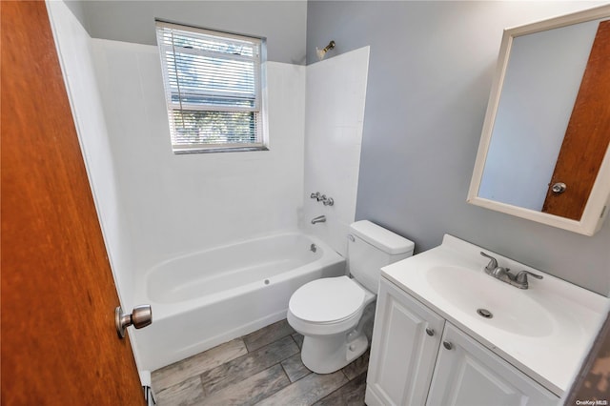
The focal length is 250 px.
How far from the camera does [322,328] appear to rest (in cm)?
137

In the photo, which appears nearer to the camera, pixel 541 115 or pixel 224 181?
pixel 541 115

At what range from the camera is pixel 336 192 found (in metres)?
2.12

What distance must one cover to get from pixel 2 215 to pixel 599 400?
67 cm

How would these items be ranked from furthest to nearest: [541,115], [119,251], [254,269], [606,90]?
[254,269], [119,251], [541,115], [606,90]

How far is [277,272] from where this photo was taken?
2516 millimetres

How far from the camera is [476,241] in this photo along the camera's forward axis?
1.21 metres

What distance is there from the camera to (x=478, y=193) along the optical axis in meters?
1.14

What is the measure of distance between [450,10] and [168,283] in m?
2.61

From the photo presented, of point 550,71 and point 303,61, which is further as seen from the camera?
point 303,61

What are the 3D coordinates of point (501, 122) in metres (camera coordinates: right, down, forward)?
(0.81, -0.33, 1.04)

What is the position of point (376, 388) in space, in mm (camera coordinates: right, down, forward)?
(366, 942, 1284)

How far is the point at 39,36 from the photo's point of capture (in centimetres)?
41

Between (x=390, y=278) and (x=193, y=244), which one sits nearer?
(x=390, y=278)

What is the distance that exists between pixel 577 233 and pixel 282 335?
1.71 meters

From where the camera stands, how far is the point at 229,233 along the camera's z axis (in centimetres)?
241

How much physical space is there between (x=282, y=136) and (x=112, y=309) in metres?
1.99

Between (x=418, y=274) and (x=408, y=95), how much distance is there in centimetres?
97

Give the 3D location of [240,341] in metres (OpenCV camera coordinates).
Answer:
(-0.46, 0.98, 1.79)

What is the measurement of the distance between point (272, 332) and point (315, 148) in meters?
1.57

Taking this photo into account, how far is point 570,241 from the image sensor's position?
93 centimetres

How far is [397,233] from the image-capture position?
5.30ft

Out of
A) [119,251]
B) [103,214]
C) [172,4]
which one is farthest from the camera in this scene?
[172,4]
